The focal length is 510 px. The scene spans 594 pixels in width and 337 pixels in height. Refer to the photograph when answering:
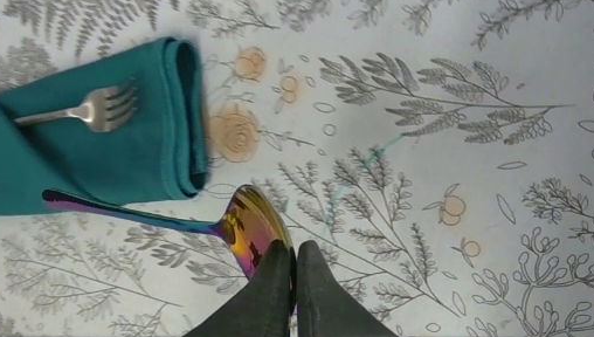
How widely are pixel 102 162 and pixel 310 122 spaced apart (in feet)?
0.435

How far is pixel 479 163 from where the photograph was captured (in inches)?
8.65

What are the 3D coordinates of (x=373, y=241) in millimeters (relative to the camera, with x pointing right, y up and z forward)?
(37, -35, 242)

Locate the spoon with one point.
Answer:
(147, 215)

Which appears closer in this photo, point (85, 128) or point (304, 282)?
point (304, 282)

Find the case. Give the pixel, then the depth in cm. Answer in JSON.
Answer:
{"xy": [60, 148], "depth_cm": 31.7}

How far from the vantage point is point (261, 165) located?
26.8 centimetres

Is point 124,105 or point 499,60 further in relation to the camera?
point 124,105

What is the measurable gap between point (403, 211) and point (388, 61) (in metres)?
0.070

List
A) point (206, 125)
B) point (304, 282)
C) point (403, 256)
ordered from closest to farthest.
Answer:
point (304, 282) → point (403, 256) → point (206, 125)

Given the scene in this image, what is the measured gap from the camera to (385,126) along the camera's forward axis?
0.780 ft

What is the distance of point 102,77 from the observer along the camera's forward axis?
301mm

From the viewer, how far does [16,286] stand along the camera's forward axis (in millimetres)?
366

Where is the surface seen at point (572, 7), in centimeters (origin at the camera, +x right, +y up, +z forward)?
(10.9, 6.4, 20.2)

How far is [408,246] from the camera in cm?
23.5

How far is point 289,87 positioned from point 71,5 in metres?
0.167

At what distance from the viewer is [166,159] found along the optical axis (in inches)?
10.74

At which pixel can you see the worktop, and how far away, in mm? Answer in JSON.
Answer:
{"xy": [498, 253], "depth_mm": 218}

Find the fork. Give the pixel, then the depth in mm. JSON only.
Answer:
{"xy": [83, 109], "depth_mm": 299}

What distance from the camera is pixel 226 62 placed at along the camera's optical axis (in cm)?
27.6

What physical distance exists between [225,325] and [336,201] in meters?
0.171
